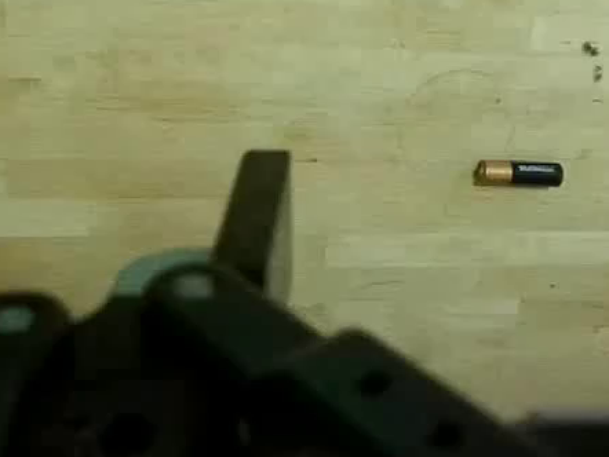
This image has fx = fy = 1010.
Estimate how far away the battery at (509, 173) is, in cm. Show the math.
Real size ~ 5.6 cm
Endpoints: (473, 172), (564, 176)
Apparent size = sqrt((564 - 473)**2 + (176 - 172)**2) = 91 px
Distance from the camera = focal length * real size / apparent size = 1010 * 5.6 / 91 = 62.2 cm
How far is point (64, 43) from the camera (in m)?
0.519
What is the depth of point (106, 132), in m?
0.542
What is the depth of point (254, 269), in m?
0.124
